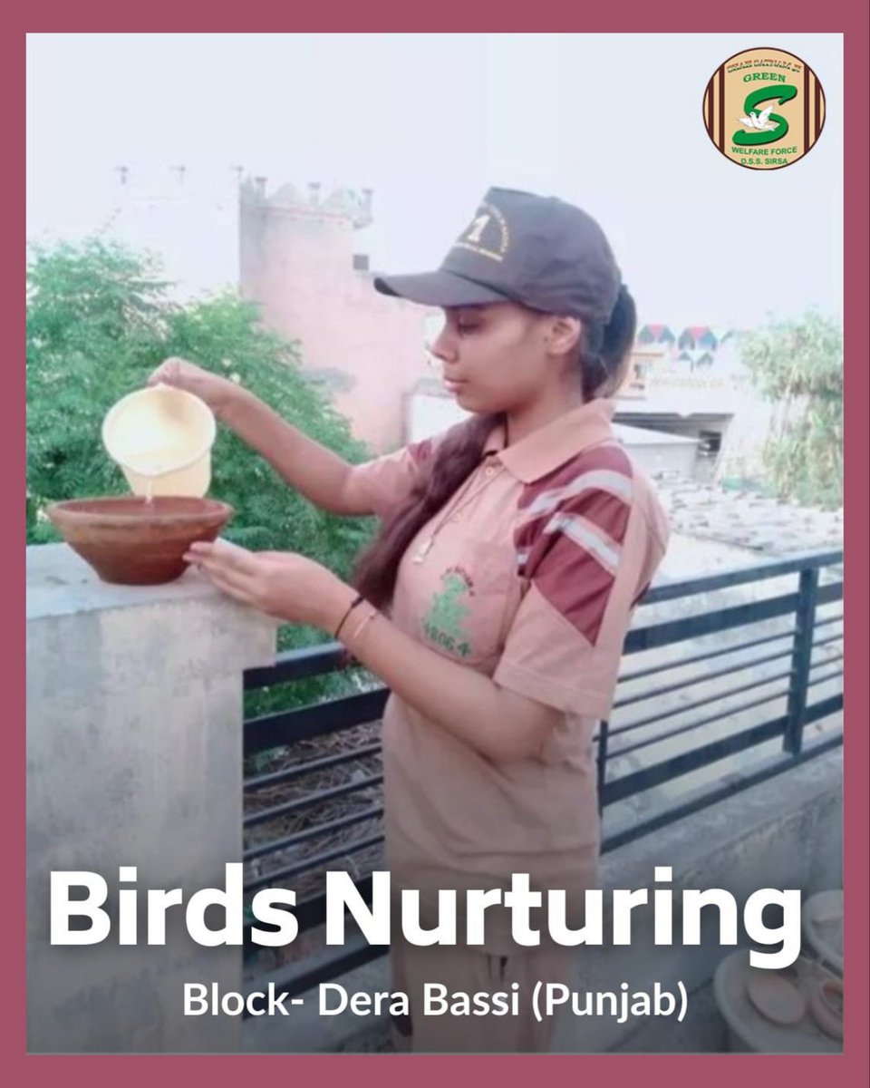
**Let me know whether the white plastic mug is farther from the camera than 4 metres. (Y/N)**
N

**How far back from the lens is the necklace chain? Give it in m.**
1.52 metres

**I'm checking: the spot at pixel (611, 597) further than 0.6 metres from the camera? (Y/N)**
Y

**the depth at the black baseball cap? Give it in m.**
1.39 metres

**Tell me the distance from the viewpoint to the terracotta clay bowl seen at (137, 534). Give it in m.**
1.40 metres

**What distance is the beige trousers from the camera at? Give it in m.**
1.56 metres

